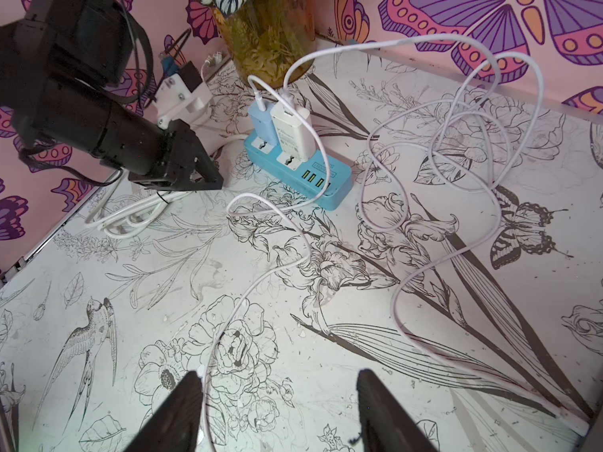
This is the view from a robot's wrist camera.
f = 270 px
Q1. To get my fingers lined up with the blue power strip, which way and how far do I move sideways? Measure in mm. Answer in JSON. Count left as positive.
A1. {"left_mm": -33}

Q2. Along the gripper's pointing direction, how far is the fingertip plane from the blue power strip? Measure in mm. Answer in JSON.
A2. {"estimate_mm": 260}

